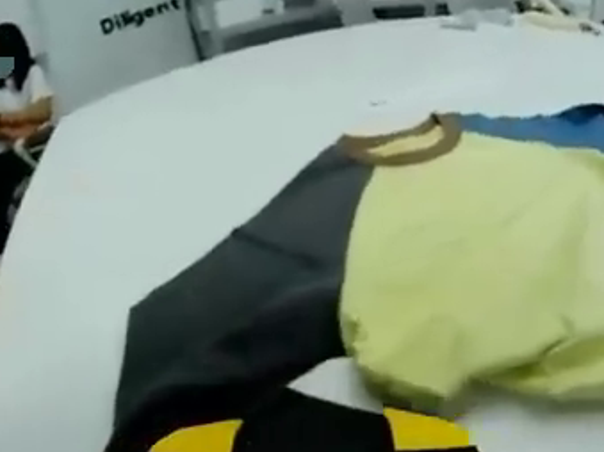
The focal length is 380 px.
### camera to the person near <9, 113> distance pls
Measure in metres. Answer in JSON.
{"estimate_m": 1.265}

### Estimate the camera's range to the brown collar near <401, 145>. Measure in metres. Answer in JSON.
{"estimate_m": 0.354}

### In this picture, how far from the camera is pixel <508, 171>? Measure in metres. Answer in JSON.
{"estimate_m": 0.302}

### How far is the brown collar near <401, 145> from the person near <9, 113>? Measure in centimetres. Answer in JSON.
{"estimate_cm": 172.8}

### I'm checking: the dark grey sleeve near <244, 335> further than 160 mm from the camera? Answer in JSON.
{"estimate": true}

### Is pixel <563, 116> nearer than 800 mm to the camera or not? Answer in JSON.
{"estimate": true}

